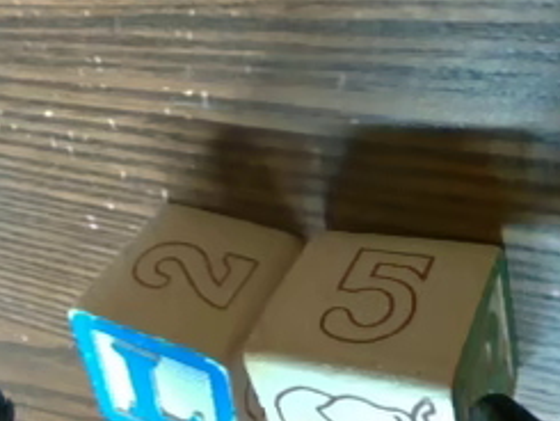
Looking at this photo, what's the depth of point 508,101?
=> roughly 9.9 cm
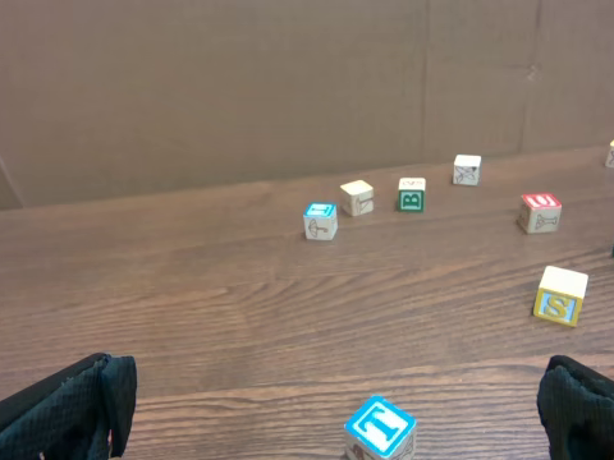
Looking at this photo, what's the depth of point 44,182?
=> roughly 68.8 cm
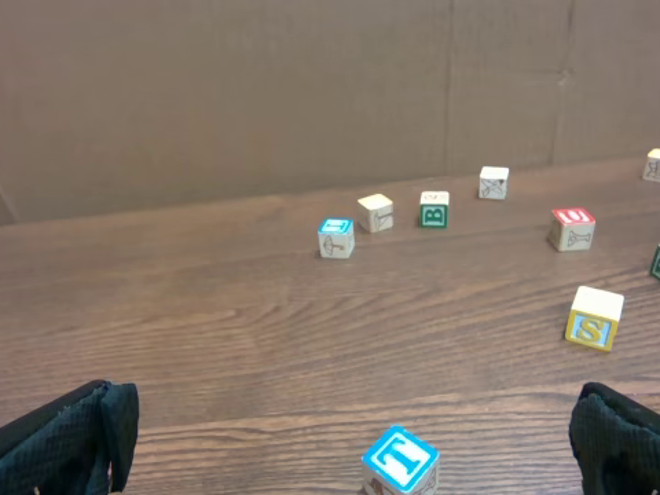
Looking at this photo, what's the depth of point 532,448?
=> roughly 25.8 cm
